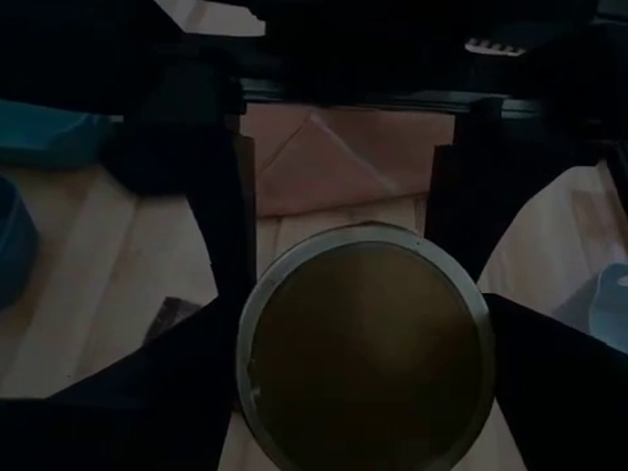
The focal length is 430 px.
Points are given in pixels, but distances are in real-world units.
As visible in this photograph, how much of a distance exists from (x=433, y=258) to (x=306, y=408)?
0.043 m

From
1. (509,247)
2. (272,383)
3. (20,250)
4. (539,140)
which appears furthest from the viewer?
(509,247)

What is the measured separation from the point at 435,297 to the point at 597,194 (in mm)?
496

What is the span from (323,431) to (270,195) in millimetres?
325

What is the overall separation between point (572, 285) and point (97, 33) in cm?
45.2

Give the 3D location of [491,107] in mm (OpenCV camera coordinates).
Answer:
(51, -37, 121)

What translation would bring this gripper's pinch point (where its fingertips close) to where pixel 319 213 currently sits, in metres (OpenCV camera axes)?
(-0.008, -0.040, 0.316)

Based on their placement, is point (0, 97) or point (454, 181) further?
point (454, 181)

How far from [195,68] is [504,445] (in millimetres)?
356

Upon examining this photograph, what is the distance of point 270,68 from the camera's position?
0.381ft

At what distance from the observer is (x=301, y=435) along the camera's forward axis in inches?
3.48

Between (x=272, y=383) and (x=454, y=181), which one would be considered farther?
(x=454, y=181)

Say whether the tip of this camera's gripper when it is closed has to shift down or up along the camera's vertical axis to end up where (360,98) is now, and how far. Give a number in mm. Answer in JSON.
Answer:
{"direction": "up", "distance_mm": 59}

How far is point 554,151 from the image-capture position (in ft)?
0.359

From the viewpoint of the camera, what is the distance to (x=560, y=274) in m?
0.420

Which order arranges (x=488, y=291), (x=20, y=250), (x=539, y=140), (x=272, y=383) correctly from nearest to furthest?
(x=272, y=383) → (x=539, y=140) → (x=20, y=250) → (x=488, y=291)

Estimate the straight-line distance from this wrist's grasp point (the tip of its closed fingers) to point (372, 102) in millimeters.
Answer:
60

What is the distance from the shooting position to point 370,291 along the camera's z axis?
94 millimetres

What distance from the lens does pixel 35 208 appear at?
15.51 inches

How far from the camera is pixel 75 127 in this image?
39.3cm

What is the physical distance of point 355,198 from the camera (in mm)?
419

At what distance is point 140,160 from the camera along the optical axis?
0.418 m

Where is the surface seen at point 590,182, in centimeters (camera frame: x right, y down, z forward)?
(32.8, -6.3, 49.0)

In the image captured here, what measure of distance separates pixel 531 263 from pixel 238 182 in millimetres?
392

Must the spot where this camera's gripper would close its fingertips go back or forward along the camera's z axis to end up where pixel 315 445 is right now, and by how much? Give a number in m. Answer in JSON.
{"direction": "back", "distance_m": 0.020}

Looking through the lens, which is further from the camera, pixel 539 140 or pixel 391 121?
pixel 391 121

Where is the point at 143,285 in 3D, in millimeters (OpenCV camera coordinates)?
(-145, 43, 367)
